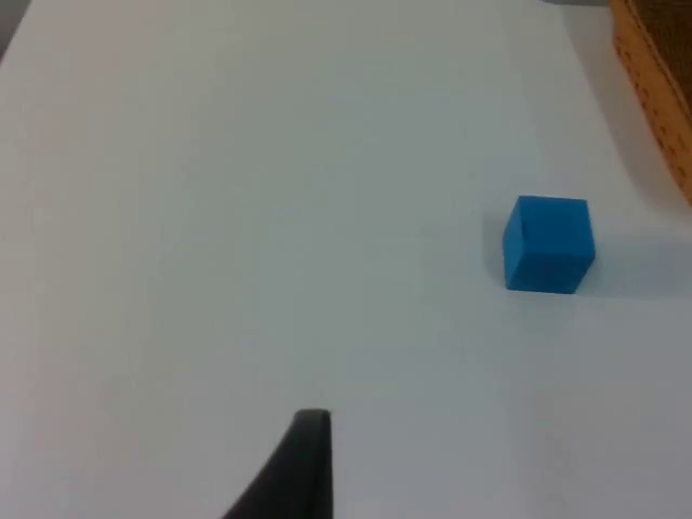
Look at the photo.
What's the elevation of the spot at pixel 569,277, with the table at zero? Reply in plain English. Its height is 0.9 in.
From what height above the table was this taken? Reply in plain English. It's 15.9 in up.
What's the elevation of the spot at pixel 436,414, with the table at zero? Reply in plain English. Its height is 0.0 in.
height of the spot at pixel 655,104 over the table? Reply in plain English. Its height is 1.3 in.
